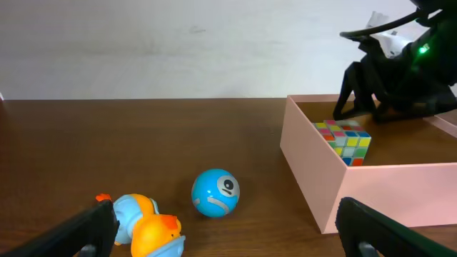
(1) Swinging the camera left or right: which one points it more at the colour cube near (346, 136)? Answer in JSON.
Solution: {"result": "right"}
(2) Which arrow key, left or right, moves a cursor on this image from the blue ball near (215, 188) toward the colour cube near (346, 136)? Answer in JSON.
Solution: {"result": "right"}
